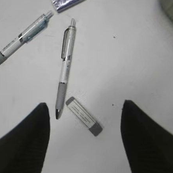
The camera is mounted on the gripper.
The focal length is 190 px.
How far apart sideways are the gripper tips and the white pen seen at (64, 67), and in what direction, in cm?
=> left by 2.8
Determine how far the end effector tips are from the grey eraser seen at (84, 116). Answer in cm.
=> 15.0
how far forward along the tool axis is the white pen seen at (64, 67) relative to the finger tips
Answer in cm.
=> 15.4
